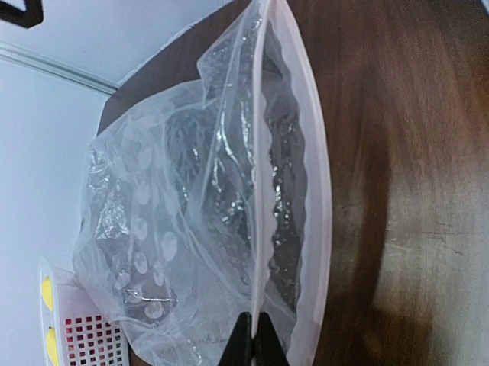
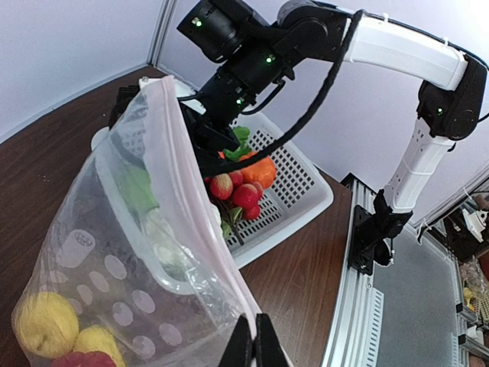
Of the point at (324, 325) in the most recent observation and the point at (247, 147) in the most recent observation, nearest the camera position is the point at (324, 325) in the most recent observation.
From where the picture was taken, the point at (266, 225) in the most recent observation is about 0.47 meters away.
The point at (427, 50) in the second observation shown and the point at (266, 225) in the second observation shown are 0.38 meters apart.
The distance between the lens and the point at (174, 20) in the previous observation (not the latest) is 0.36 meters.
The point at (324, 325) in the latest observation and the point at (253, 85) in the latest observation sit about 0.39 meters from each other.
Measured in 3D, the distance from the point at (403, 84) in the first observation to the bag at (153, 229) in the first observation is 0.22 meters.
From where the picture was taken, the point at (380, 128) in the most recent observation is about 0.62 meters away.
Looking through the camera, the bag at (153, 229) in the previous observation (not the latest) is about 0.21 meters away.
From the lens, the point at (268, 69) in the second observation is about 0.24 meters away.
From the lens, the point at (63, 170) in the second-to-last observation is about 0.51 meters away.
